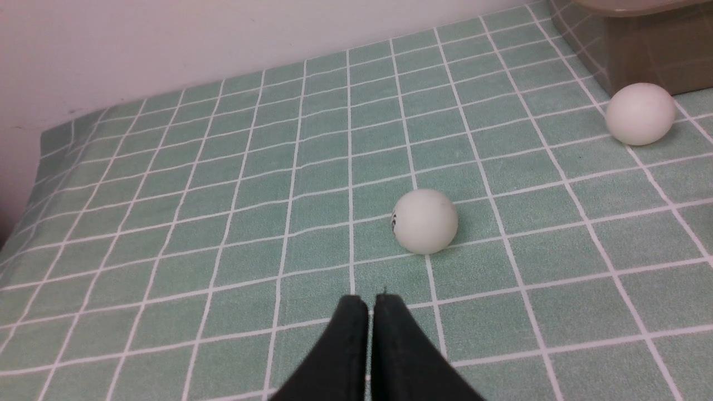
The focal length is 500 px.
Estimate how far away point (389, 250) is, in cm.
31.6
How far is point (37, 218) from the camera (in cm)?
44.3
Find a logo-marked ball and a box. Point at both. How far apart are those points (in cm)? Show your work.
Logo-marked ball: pixel (424, 221), depth ≈ 29.1 cm
Box: pixel (640, 60), depth ≈ 32.9 cm
Gap across the image ≈ 17.8 cm
Depth gap = 32.9 - 29.1 = 3.8 cm
Total distance = √(gap across the image² + depth gap²) = √(17.8² + 3.8²) = 18.2 cm
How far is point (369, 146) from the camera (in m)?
0.402
